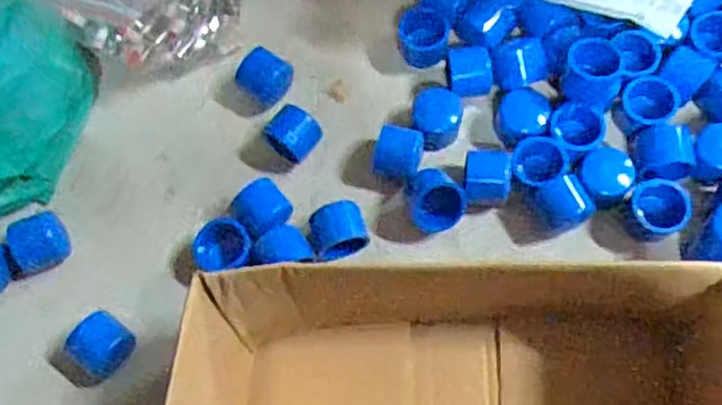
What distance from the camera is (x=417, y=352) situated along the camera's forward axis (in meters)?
0.484

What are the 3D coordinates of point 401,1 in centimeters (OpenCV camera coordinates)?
(3.2, -16.0, 56.1)

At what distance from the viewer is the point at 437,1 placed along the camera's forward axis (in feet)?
1.780

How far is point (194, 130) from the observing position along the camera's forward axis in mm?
562

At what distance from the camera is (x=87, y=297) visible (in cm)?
52.7

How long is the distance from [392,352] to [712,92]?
0.295m

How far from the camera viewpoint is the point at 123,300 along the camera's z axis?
0.541 m

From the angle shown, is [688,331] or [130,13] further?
[130,13]

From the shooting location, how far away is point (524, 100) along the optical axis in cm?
52.2

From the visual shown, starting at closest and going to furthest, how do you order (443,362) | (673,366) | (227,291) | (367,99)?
(227,291), (673,366), (443,362), (367,99)

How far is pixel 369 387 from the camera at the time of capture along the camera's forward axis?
1.577ft

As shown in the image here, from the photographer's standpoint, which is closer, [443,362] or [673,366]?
[673,366]

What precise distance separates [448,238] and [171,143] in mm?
231

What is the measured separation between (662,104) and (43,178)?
0.469 m

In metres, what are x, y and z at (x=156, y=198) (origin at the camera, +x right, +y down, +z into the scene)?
(-0.162, -0.003, 0.555)

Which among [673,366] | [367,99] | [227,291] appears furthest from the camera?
[367,99]

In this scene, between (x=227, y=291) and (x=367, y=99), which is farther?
(x=367, y=99)

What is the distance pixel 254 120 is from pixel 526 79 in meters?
0.206

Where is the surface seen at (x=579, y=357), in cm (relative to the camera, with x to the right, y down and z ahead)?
(14.3, 10.2, 46.1)

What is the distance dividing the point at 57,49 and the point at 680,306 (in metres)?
0.470

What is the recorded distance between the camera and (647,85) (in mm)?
502

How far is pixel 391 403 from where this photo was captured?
0.477 meters

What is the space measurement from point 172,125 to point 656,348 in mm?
386
